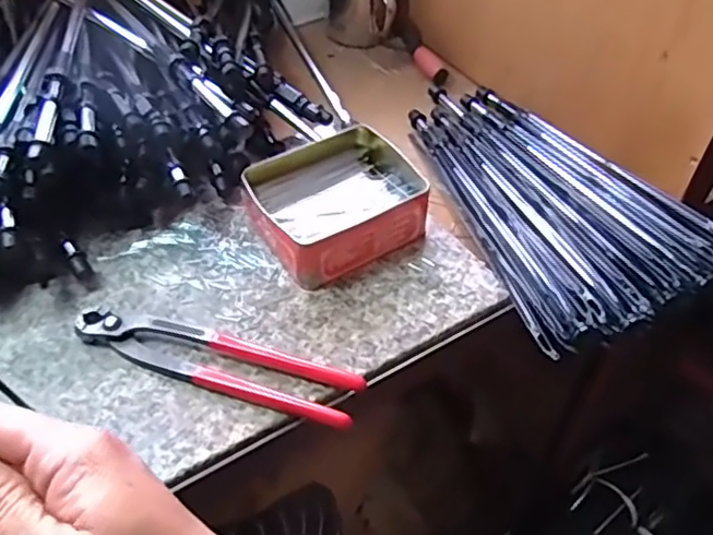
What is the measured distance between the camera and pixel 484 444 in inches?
41.98

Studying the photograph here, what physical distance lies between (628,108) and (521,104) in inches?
5.37

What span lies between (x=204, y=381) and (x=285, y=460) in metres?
0.689

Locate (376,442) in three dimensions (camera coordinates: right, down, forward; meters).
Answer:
(0.034, 0.297, 1.128)

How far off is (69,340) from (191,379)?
0.100 meters

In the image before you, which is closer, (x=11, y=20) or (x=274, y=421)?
(x=274, y=421)

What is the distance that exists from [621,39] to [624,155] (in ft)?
0.336

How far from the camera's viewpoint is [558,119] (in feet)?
2.147

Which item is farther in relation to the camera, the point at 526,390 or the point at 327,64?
the point at 526,390

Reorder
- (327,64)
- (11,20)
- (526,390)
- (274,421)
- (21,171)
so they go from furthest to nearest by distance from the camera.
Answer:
(526,390)
(327,64)
(11,20)
(21,171)
(274,421)

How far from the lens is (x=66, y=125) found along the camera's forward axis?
49.8 centimetres

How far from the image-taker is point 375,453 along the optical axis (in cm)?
112.7

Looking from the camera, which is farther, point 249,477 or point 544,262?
point 249,477

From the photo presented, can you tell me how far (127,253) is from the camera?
0.537 metres

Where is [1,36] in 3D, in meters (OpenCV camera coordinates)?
(-0.321, -0.210, 0.627)

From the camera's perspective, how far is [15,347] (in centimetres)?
48.1

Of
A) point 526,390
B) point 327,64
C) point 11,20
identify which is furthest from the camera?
point 526,390

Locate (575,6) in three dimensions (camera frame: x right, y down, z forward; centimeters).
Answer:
(19.5, -23.3, 58.1)

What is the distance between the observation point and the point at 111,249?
21.34 inches

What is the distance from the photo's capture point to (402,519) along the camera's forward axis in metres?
1.111

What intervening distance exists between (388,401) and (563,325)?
2.281 feet

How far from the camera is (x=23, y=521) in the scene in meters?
0.230

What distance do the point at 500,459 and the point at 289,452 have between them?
340mm
